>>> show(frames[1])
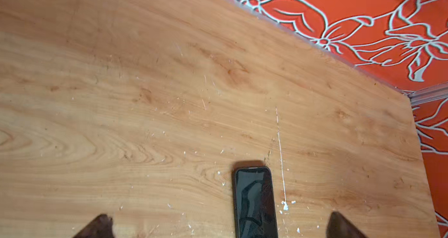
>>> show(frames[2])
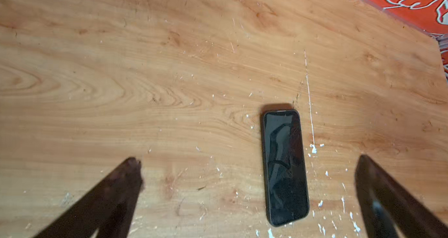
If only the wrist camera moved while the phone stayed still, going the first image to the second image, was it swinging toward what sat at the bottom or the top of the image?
the bottom
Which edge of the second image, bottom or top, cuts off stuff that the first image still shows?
top
